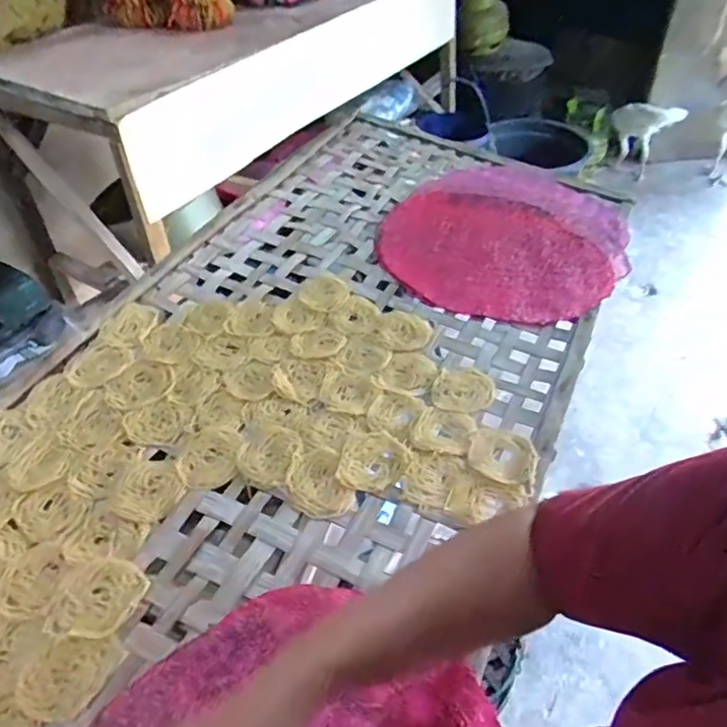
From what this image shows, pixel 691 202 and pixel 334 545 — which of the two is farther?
pixel 691 202

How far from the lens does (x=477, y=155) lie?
117.3 cm

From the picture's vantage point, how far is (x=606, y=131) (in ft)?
8.410

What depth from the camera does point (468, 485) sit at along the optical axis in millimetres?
637

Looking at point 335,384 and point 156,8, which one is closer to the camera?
point 335,384

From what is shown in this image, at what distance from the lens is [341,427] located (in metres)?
0.693

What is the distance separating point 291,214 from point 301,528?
588mm

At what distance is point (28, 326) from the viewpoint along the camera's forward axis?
5.021 ft

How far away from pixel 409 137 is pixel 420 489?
2.665 feet

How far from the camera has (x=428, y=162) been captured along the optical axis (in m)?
1.134

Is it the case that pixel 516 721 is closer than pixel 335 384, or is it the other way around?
pixel 335 384

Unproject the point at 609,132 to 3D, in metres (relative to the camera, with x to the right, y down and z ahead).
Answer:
(1.042, -0.977, 2.560)

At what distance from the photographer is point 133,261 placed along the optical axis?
1.764m

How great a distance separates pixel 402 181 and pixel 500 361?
0.453 metres

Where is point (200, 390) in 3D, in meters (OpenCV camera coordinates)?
(-0.198, 0.033, 0.734)

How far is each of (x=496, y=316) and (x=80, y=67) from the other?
1476 millimetres

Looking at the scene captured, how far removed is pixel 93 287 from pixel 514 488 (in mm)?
1824

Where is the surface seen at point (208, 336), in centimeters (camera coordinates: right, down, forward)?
(-20.5, -3.6, 80.0)

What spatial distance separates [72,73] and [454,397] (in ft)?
5.115

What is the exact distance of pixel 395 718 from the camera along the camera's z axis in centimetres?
46.9

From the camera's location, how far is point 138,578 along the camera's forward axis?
56.5cm

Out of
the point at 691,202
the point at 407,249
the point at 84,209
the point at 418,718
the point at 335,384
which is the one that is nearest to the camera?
the point at 418,718

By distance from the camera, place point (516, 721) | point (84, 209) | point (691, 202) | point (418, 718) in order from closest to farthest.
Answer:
point (418, 718) → point (516, 721) → point (84, 209) → point (691, 202)
